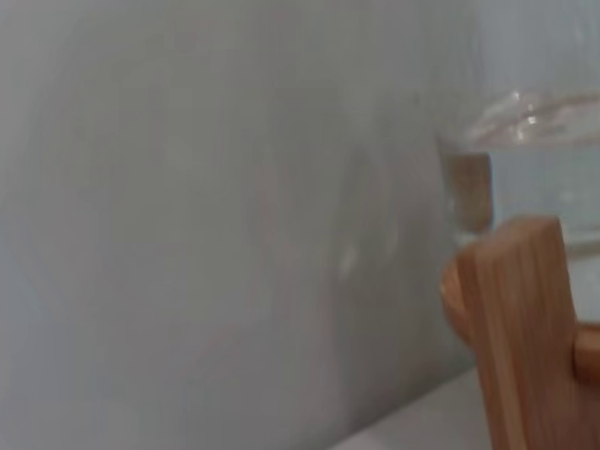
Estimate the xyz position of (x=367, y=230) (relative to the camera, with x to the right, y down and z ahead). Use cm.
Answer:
(3.6, 0.3, 39.9)

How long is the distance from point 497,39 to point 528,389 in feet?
0.835

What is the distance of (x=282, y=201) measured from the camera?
0.367 meters

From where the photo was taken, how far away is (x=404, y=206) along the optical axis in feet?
1.346

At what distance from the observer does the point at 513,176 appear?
0.827 feet

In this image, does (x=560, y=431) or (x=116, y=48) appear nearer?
(x=560, y=431)

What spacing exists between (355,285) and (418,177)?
70mm

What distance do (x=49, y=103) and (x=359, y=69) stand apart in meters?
0.156

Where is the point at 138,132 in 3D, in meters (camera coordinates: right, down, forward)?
(-0.069, -0.040, 0.323)

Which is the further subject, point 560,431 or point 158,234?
point 158,234

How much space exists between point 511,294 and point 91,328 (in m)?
0.191

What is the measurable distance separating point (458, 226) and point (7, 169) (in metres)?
0.176

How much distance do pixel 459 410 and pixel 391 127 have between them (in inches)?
6.07

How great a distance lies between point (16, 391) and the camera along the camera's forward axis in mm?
309

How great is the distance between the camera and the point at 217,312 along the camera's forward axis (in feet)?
1.165

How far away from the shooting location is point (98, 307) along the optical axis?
323mm

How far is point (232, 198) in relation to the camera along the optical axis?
0.352m

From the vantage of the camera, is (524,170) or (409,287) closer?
(524,170)

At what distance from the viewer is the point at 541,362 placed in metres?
0.214

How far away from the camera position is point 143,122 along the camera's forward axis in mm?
324

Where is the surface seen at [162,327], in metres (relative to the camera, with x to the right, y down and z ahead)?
(-0.063, 0.047, 0.341)
